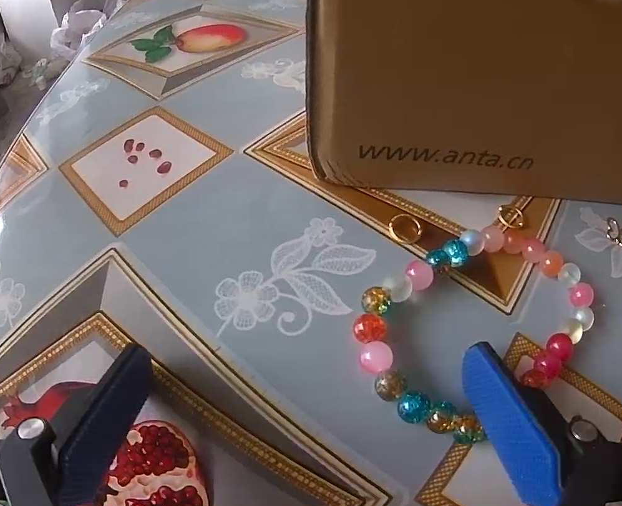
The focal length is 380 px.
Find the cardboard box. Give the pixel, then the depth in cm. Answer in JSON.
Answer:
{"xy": [520, 75], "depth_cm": 10.7}

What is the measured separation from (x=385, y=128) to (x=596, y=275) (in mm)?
113

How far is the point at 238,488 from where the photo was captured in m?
0.094

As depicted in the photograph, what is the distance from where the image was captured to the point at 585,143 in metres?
0.128

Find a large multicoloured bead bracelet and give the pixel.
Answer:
(473, 318)

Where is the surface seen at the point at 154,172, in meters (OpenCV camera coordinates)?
(-0.073, -0.037, 0.166)

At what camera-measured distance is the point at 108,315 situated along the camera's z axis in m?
0.124

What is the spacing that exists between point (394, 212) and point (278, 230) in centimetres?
4.8

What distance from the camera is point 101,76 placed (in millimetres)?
224

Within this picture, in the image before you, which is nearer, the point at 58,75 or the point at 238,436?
the point at 238,436

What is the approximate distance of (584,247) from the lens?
143 mm

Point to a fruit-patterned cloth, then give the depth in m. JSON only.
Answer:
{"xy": [176, 175], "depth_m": 0.164}

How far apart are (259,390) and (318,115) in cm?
9.4

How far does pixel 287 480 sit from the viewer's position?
9.6 centimetres

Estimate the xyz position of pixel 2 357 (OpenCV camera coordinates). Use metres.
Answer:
(-0.120, 0.041, 0.110)

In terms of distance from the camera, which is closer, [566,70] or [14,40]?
[566,70]

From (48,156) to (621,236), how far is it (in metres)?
0.310

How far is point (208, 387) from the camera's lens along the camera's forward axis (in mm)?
111

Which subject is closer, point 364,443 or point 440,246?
point 364,443

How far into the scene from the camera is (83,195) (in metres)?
0.157
